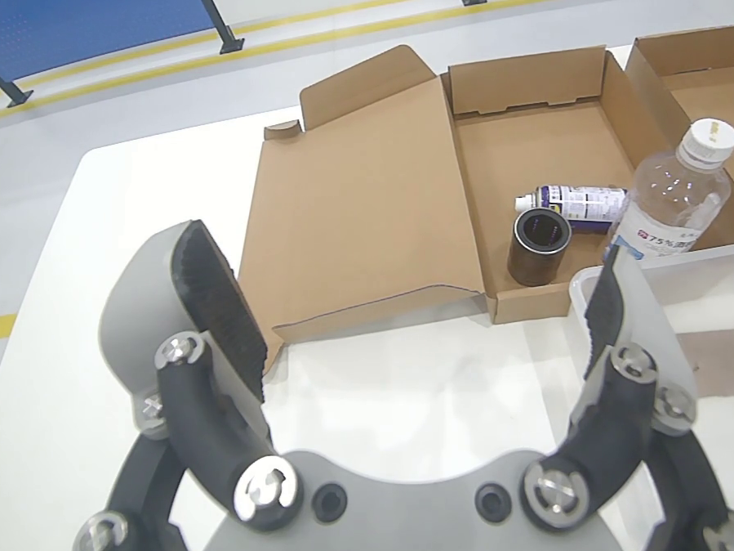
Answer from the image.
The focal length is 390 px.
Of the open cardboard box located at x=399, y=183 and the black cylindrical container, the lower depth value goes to the black cylindrical container.
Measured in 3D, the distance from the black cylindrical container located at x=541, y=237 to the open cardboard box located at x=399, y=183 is 16.1 cm.
